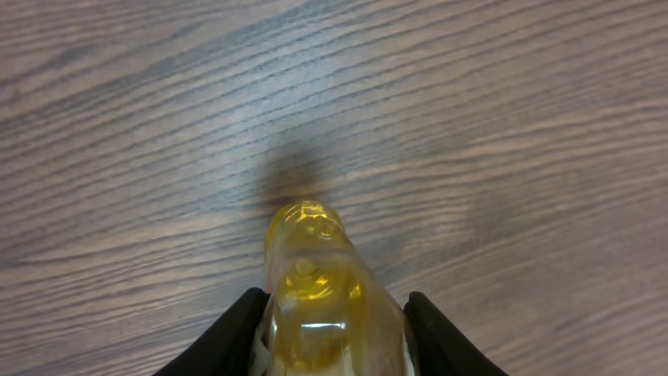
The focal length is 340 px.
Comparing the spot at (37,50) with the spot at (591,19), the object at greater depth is the spot at (591,19).
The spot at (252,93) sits 22 centimeters from the camera.
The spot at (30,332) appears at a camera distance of 22 centimeters.
